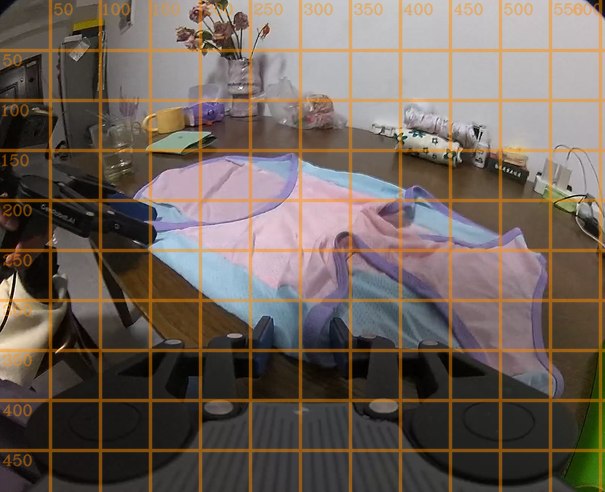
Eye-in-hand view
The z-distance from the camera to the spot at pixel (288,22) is 76.3 centimetres.
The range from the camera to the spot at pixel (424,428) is 4.7 centimetres.
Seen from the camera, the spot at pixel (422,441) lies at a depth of 4.3 centimetres.
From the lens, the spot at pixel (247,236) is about 25.6 centimetres away.
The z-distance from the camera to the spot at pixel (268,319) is 12.8 centimetres.
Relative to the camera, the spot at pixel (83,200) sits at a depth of 18.1 centimetres.
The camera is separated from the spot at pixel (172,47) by 120.5 centimetres.
